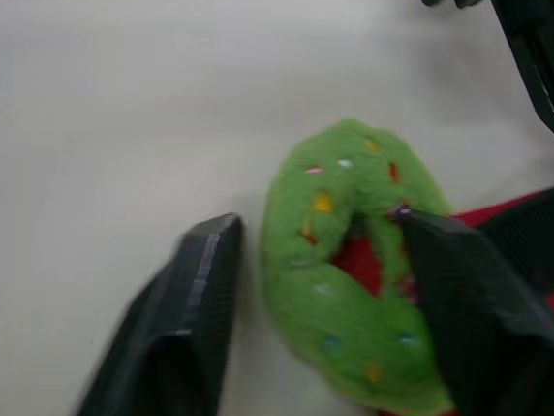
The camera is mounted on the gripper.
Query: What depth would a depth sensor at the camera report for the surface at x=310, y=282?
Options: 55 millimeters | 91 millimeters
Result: 91 millimeters
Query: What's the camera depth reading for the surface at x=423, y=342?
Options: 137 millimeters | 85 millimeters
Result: 85 millimeters
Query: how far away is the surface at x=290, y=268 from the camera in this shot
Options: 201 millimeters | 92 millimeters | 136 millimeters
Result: 92 millimeters
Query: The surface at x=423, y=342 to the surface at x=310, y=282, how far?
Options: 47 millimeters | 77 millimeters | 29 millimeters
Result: 29 millimeters
